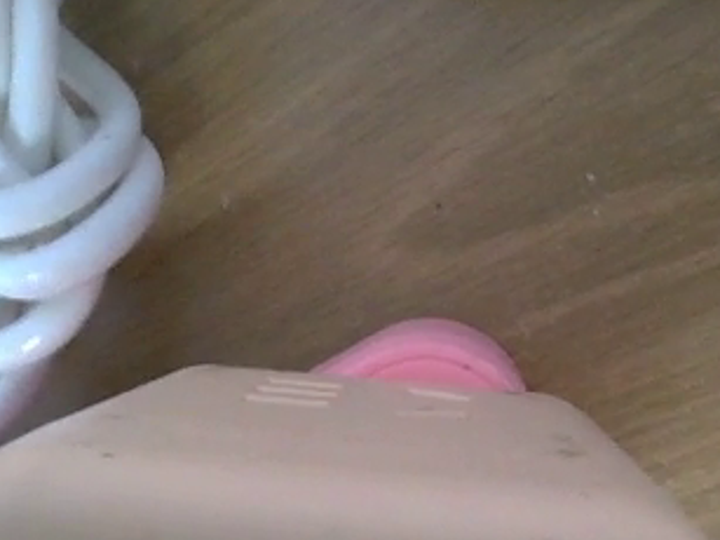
Quick one: pixel [141, 29] or pixel [357, 468], which is farther out from the camera?
Pixel [141, 29]
Please determine whether pixel [617, 501] is closer to the camera than pixel [179, 264]. Write 1 for yes and 0 for no.
1
Given pixel [533, 19] and pixel [233, 113], return the one farther from the camera.
Pixel [233, 113]
